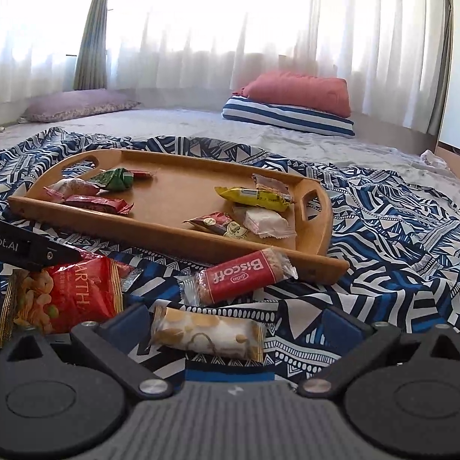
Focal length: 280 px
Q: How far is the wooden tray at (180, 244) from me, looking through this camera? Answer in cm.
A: 23.0 cm
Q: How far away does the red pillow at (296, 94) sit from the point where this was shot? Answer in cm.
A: 117.3 cm
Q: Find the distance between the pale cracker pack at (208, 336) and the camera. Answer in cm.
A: 14.8 cm
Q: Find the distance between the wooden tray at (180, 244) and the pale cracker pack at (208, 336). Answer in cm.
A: 10.0 cm
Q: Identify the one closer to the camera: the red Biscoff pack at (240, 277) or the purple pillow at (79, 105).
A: the red Biscoff pack
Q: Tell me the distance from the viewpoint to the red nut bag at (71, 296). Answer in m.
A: 0.137 m
